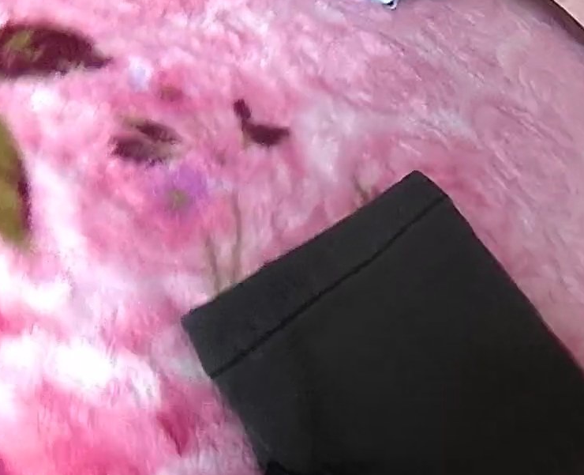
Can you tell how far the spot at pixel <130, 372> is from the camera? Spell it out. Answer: sixteen centimetres
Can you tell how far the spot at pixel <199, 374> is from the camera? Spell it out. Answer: seventeen centimetres
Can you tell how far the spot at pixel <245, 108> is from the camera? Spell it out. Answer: twenty-five centimetres
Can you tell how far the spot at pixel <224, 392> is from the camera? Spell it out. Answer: seventeen centimetres
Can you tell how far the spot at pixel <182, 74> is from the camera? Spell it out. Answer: twenty-five centimetres
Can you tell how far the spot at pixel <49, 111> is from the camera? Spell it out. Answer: twenty centimetres
